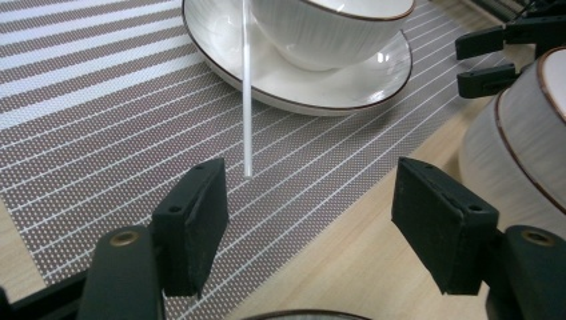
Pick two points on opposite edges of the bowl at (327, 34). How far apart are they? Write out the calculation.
Real span: about 8.4 cm
Edges: (264, 35), (394, 35)
Apparent span = 394 - 264 = 130 px
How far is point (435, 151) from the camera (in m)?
0.23
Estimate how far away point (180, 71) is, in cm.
21.0
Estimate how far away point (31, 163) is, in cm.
15.2
